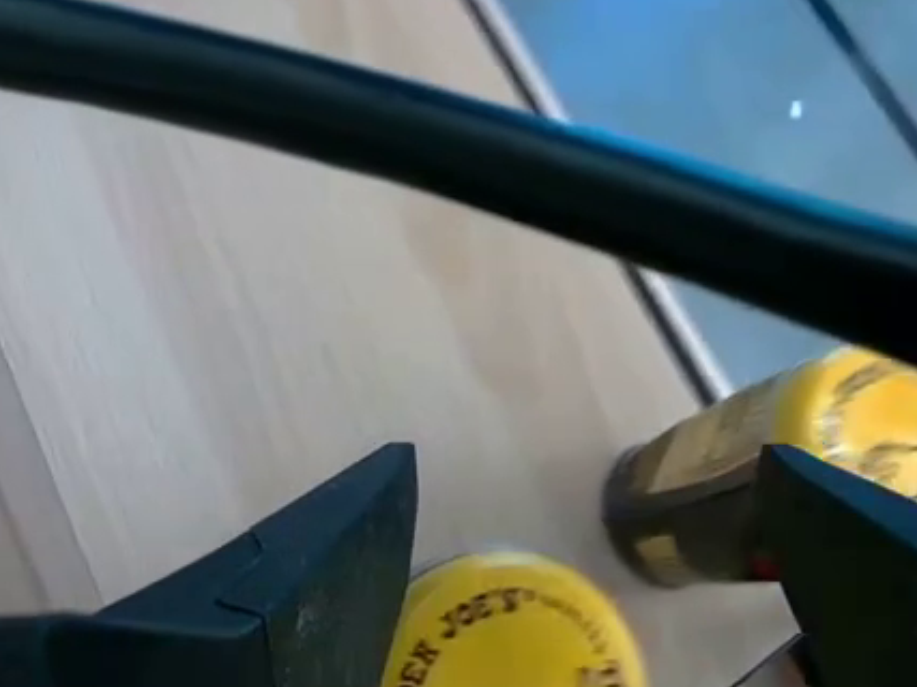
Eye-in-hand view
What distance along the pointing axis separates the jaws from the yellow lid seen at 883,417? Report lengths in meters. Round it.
around 0.03 metres

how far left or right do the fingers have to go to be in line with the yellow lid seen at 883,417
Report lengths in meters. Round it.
right by 0.06 metres

